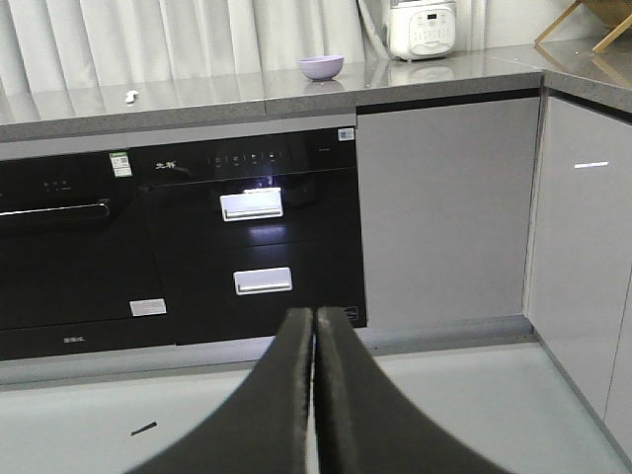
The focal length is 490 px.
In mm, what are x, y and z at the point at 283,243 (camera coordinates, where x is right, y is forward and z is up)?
(-88, 1379, -60)

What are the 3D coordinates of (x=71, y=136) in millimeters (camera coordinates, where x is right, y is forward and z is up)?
(-606, 1238, 213)

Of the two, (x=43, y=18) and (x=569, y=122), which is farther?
(x=43, y=18)

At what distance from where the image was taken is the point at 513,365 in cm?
148.2

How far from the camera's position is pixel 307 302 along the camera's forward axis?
1462 millimetres

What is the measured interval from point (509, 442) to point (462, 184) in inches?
25.81

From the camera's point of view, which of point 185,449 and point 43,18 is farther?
point 43,18

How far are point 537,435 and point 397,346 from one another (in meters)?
0.468

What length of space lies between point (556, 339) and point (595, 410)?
0.206 m

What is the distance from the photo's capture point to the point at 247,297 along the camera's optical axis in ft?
4.762

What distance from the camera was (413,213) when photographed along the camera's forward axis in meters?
1.344

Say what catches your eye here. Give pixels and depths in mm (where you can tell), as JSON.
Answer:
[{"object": "spoon", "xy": [131, 96]}, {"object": "white cooker", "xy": [424, 28], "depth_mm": 1541}, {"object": "bowl", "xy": [321, 66], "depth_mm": 1357}]

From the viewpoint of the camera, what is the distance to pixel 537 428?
1.259 m

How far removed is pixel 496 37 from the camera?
1751mm

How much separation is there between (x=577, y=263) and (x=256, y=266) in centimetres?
81.3

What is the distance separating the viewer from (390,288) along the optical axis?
4.757 ft

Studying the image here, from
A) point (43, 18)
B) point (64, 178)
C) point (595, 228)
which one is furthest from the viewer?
point (43, 18)

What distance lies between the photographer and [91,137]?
1241 millimetres
